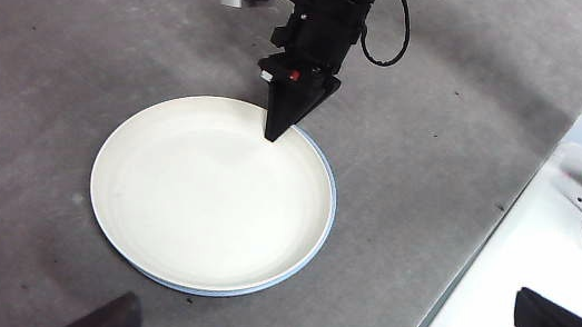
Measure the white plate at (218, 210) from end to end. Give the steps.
Physical span ≈ 20.9 cm
Endpoints: (104, 142), (318, 249)
Span in pixels = sqrt((318 - 104)^2 + (249 - 142)^2) = 239 px
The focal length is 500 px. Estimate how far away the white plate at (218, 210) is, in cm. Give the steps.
Distance = focal length * physical span / span in pixels = 500 * 20.9 / 239 = 43.7 cm
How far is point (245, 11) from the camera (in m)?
0.62
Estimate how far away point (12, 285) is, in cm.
39.1
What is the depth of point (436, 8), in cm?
70.5
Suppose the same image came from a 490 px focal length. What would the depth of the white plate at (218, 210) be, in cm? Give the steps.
Distance = focal length * physical span / span in pixels = 490 * 20.9 / 239 = 42.8 cm
